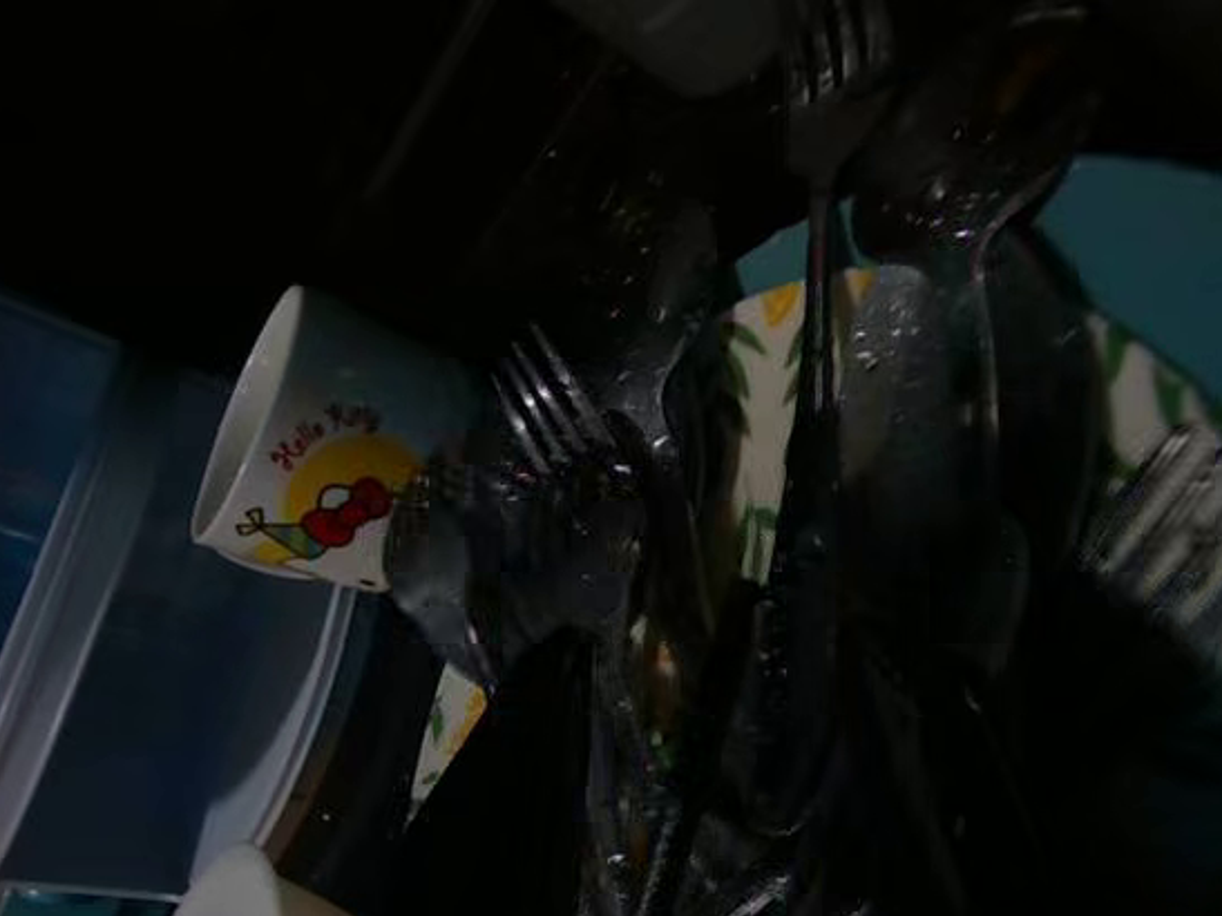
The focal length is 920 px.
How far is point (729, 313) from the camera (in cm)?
16.2
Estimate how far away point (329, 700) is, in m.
0.341
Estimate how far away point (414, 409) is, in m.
0.263
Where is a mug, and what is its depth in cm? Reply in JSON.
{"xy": [342, 403], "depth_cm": 25.3}
